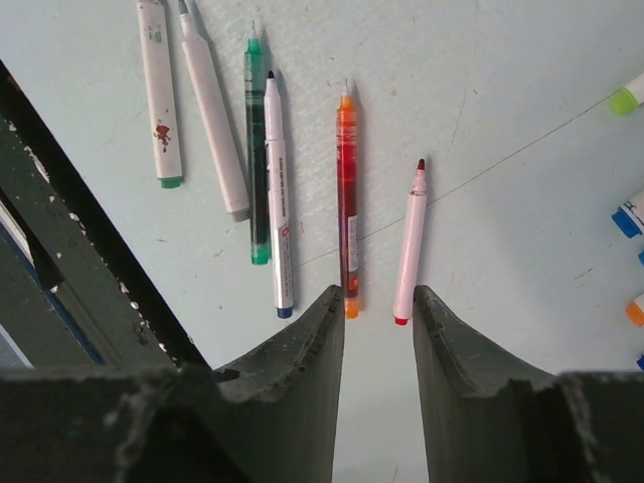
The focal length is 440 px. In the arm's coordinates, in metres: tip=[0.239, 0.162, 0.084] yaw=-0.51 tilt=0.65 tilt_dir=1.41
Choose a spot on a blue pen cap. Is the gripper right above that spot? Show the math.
Blue pen cap: at (622, 220)
Going straight down, the gripper lands at: (415, 238)
Offset right in the picture ≈ 0.092 m
Offset up in the picture ≈ 0.014 m
Picture right, in the arm's axes = (cos(yaw), sin(yaw)) = (cos(-0.51), sin(-0.51)) = (0.873, -0.488)
Picture up, in the arm's axes = (-sin(yaw), cos(yaw)) = (0.488, 0.873)
Move = offset right × picture right + offset up × picture up = 0.092 × (0.873, -0.488) + 0.014 × (0.488, 0.873) = (0.087, -0.033) m
Goal = tip + move = (0.239, 0.162) + (0.087, -0.033) = (0.326, 0.129) m
Length of the move = √(0.087² + (-0.033)²) = 0.093 m
Lined up (within 0.02 m)? 0.093 ≥ 0.02, so no
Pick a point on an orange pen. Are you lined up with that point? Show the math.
Orange pen: at (347, 123)
Going straight down, the gripper lands at: (415, 238)
Offset right in the picture ≈ -0.032 m
Offset up in the picture ≈ 0.055 m
Picture right, in the arm's axes = (cos(yaw), sin(yaw)) = (cos(-0.51), sin(-0.51)) = (0.873, -0.488)
Picture up, in the arm's axes = (-sin(yaw), cos(yaw)) = (0.488, 0.873)
Move = offset right × picture right + offset up × picture up = -0.032 × (0.873, -0.488) + 0.055 × (0.488, 0.873) = (-0.001, 0.064) m
Goal = tip + move = (0.239, 0.162) + (-0.001, 0.064) = (0.238, 0.226) m
Length of the move = √((-0.001)² + 0.064²) = 0.064 m
Lined up (within 0.02 m)? 0.064 ≥ 0.02, so no
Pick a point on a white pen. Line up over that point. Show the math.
White pen: at (276, 146)
Going straight down, the gripper lands at: (415, 238)
Offset right in the picture ≈ -0.071 m
Offset up in the picture ≈ 0.044 m
Picture right, in the arm's axes = (cos(yaw), sin(yaw)) = (cos(-0.51), sin(-0.51)) = (0.873, -0.488)
Picture up, in the arm's axes = (-sin(yaw), cos(yaw)) = (0.488, 0.873)
Move = offset right × picture right + offset up × picture up = -0.071 × (0.873, -0.488) + 0.044 × (0.488, 0.873) = (-0.041, 0.073) m
Goal = tip + move = (0.239, 0.162) + (-0.041, 0.073) = (0.198, 0.235) m
Length of the move = √((-0.041)² + 0.073²) = 0.084 m
Lined up to begin with (within 0.02 m)? 0.084 ≥ 0.02, so no
